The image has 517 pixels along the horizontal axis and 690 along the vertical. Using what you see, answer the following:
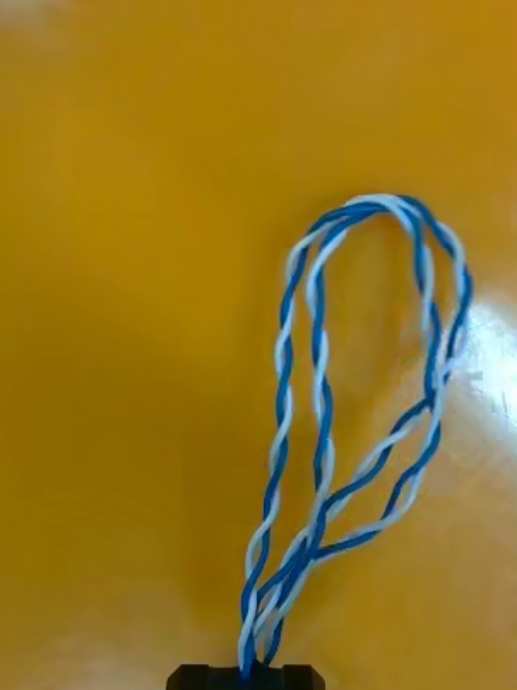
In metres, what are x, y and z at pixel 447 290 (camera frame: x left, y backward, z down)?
(-0.030, -0.107, -0.009)

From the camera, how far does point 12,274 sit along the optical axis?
0.102 metres

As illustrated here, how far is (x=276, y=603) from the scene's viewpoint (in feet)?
0.381

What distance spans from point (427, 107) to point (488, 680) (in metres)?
0.101

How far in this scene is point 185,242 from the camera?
0.102 meters

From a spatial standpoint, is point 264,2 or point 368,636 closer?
point 264,2

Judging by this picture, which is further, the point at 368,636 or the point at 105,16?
the point at 368,636

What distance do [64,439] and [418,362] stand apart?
0.058 m

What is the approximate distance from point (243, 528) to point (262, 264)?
1.73 inches

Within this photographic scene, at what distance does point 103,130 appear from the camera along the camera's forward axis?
0.323 feet

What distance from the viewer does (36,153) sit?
0.323ft

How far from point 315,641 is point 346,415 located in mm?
42

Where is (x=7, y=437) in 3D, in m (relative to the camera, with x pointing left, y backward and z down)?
(0.040, -0.107, 0.015)

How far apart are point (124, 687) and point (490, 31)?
0.402 ft

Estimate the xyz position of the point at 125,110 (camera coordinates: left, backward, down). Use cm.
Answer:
(1.9, -9.8, -3.4)

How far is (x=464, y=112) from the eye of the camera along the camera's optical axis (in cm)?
10.1

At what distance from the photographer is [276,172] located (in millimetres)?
101

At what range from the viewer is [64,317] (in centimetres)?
10.3

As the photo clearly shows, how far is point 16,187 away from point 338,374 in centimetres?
5.7

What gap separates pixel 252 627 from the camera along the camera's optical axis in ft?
0.378
